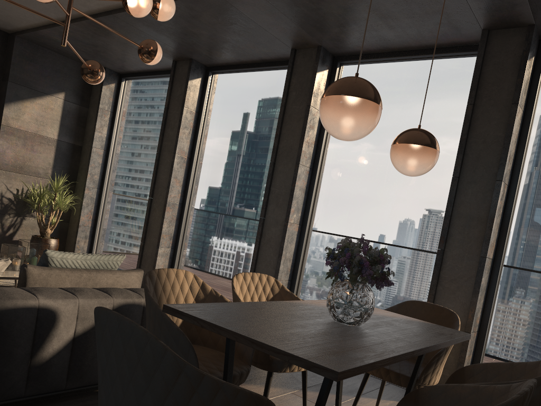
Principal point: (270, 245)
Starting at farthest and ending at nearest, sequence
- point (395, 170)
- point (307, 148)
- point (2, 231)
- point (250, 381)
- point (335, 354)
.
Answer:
point (2, 231), point (307, 148), point (395, 170), point (250, 381), point (335, 354)

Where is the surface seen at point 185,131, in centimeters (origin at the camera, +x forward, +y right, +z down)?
(594, -109, -146)

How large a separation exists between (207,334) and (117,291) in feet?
2.23

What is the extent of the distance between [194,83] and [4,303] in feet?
14.6

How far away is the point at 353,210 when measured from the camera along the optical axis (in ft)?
15.3

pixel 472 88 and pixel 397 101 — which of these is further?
pixel 397 101

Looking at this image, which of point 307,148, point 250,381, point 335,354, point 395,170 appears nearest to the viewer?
point 335,354

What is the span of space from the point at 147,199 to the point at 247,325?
5.31 meters

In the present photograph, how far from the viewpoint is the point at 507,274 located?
3.78 m

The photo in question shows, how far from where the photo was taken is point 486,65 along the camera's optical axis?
3750 millimetres

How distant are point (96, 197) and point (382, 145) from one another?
466 centimetres

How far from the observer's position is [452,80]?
13.7 feet

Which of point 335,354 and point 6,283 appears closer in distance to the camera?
point 335,354

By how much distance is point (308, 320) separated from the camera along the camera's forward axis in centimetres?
199

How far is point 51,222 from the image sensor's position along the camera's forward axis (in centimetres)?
667

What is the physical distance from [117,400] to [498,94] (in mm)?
3655

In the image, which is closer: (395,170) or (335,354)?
(335,354)

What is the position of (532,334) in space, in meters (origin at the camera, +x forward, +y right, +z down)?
(3.64, 2.05, 0.70)

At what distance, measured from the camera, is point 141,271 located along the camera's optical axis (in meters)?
3.08

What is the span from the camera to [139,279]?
3061mm

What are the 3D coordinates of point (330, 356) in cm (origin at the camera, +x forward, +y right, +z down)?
(146, 19, 35)

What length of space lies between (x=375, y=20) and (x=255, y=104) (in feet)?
6.34

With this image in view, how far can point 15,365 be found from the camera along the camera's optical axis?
7.25 feet
